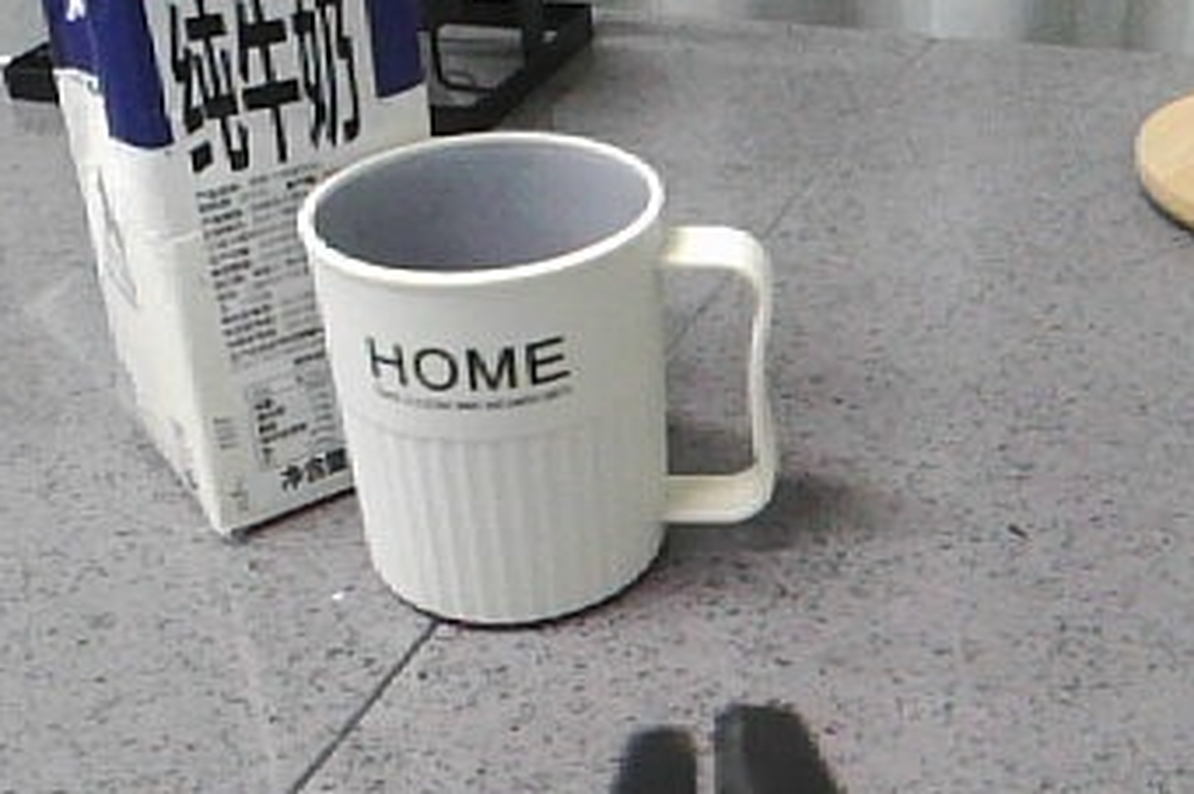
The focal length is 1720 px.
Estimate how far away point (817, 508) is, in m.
0.45
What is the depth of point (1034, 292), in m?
0.55
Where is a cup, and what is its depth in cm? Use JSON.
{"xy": [498, 372], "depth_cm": 37.3}
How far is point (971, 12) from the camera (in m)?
0.78
